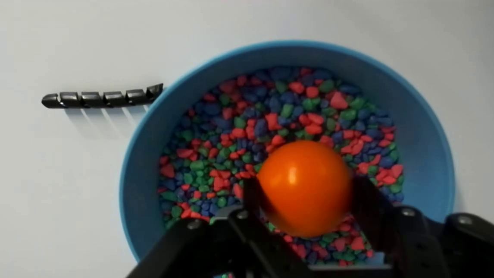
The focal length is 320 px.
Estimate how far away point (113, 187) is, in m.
0.235
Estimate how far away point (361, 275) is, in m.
0.093
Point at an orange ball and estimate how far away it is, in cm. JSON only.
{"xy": [304, 170], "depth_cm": 15.3}
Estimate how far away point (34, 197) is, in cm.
23.9
